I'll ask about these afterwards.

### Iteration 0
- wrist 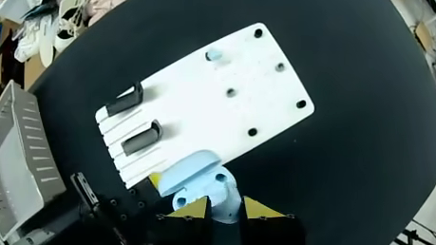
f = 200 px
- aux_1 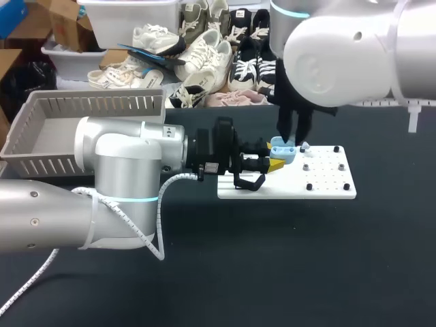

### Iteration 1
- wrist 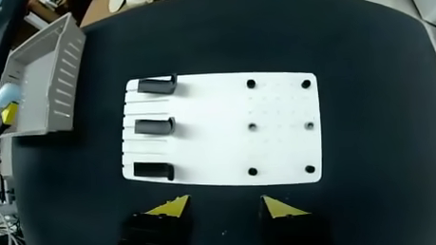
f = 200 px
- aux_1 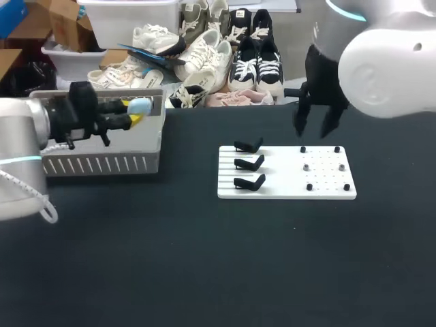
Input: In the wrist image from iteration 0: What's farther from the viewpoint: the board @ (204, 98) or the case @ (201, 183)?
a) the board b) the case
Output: a)
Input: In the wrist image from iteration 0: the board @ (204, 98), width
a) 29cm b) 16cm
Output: b)
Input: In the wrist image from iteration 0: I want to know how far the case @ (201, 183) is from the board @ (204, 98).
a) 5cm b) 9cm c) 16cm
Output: c)
